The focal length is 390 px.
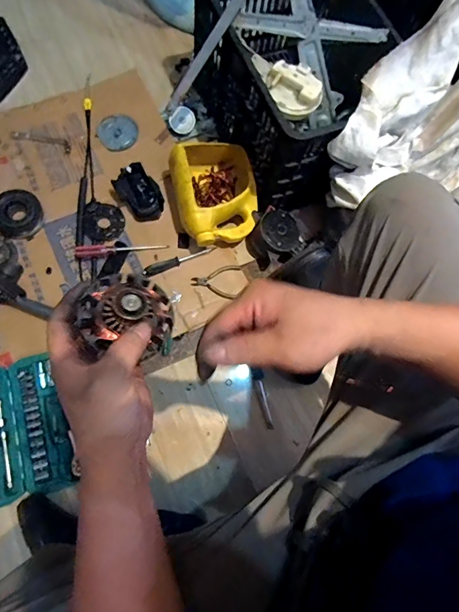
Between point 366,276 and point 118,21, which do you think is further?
point 118,21

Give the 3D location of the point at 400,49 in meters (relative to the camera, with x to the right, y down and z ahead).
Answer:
(0.339, -0.510, 0.767)

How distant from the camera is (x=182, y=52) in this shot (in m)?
1.126

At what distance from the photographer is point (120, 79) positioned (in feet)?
3.277

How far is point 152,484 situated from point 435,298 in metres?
0.581

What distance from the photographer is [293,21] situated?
2.496 feet

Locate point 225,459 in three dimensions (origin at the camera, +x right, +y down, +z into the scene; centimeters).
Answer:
(-0.7, 30.5, 76.7)

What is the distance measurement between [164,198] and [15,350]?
46.8 centimetres

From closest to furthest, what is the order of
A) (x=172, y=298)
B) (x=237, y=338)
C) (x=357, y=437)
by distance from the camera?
(x=237, y=338) → (x=357, y=437) → (x=172, y=298)

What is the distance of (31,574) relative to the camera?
36.4 cm

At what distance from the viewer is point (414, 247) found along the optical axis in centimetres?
43.7

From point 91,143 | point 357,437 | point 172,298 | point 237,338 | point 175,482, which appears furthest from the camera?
point 91,143

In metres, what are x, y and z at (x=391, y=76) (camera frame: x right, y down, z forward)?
(0.328, -0.464, 0.782)

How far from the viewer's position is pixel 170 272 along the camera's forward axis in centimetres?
85.7

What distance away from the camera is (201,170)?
936 mm

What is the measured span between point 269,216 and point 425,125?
0.395 m

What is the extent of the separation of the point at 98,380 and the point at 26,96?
103.4 centimetres

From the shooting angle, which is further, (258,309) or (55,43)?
(55,43)

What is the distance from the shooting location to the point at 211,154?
87.0cm

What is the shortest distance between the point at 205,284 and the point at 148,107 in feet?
1.640

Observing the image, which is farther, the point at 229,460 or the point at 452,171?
the point at 452,171

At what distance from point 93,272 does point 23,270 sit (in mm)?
148

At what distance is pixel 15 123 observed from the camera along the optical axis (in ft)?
3.093
